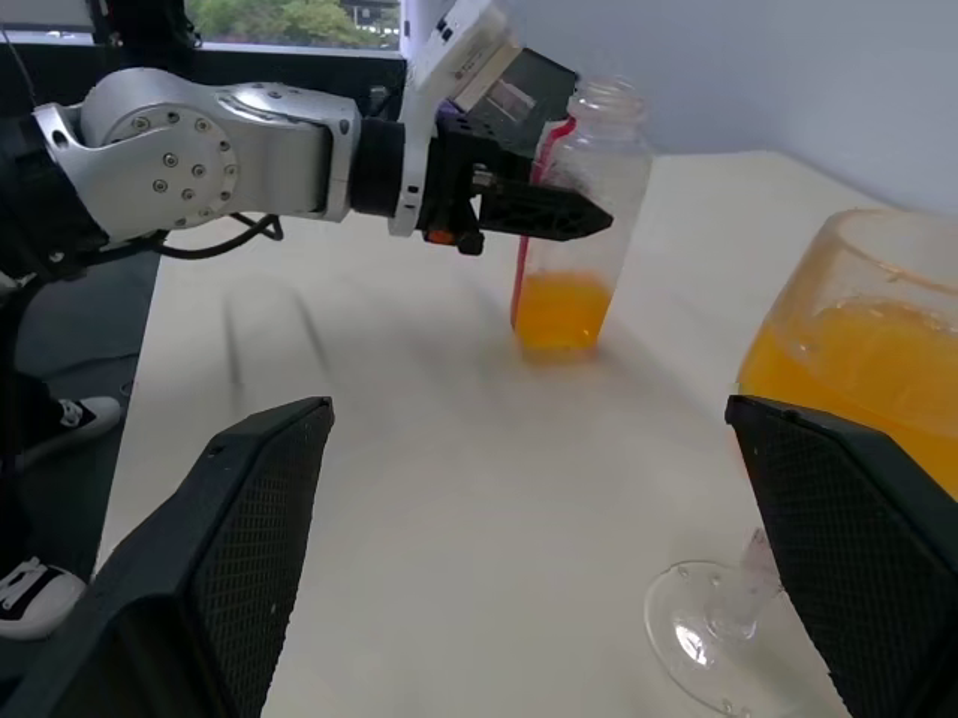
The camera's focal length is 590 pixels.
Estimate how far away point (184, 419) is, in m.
0.33
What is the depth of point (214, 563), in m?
0.06
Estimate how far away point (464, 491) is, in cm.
30.6
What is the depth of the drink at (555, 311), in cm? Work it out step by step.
Real size ≈ 6.0 cm
Endpoints: (517, 311), (606, 311)
Apparent size = 606 − 517 = 89 px
Depth = focal length × real size ÷ apparent size = 590 × 6.0 ÷ 89 = 39.8 cm
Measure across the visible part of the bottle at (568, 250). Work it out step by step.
Real size ≈ 17.7 cm
Endpoints: (538, 352), (619, 79)
Apparent size = √((619 − 538)² + (352 − 79)²) = 285 px
